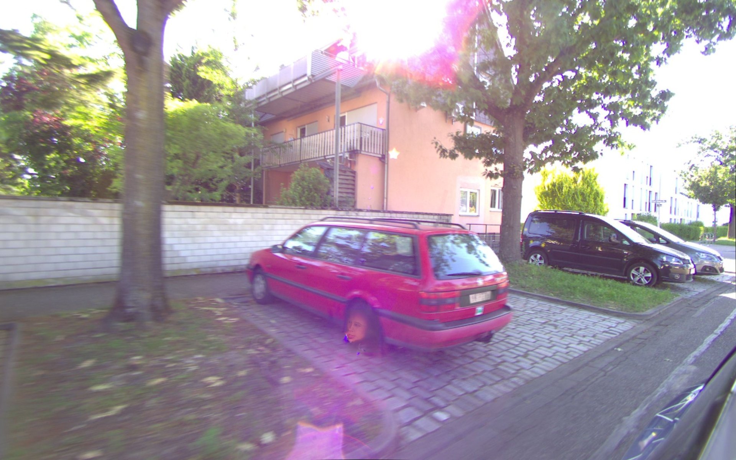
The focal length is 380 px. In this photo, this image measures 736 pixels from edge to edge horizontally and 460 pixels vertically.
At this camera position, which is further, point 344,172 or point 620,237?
point 344,172

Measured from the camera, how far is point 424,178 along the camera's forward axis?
1671cm

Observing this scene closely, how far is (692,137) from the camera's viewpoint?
146 ft

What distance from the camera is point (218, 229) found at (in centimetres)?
806

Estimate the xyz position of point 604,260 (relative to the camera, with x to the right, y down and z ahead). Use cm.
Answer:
(660, 91, 1041)

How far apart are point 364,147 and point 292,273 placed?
992 cm

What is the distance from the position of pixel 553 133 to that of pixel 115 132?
35.0ft

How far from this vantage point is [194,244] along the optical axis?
305 inches

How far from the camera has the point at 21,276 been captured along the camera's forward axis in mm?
6027

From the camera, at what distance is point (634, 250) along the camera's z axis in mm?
9794

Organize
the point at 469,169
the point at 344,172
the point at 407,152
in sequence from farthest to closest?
1. the point at 469,169
2. the point at 407,152
3. the point at 344,172

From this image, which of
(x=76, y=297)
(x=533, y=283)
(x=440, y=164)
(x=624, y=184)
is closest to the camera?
(x=76, y=297)

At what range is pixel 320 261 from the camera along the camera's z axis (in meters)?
4.90

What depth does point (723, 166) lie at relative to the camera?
121ft

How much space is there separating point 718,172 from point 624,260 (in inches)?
1250

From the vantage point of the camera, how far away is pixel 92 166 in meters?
15.5

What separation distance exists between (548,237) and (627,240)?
201 centimetres

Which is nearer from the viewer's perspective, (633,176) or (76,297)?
(76,297)

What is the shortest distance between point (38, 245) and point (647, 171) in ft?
169

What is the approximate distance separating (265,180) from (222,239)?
1256cm

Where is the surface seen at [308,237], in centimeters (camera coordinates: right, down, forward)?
(-77, 16, 531)

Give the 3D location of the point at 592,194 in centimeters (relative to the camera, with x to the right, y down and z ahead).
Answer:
(1296, -172, 2148)

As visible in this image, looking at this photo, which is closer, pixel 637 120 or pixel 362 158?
pixel 637 120
